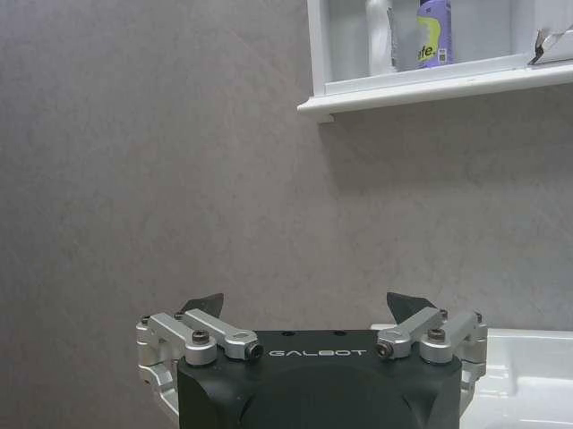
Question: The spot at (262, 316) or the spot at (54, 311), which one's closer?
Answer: the spot at (262, 316)

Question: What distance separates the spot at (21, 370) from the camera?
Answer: 95.1 cm

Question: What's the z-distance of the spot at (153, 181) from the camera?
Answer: 73.8 cm

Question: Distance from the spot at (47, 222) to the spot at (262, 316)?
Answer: 58.1 cm

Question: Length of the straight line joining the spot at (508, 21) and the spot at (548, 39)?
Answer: 12.5 cm

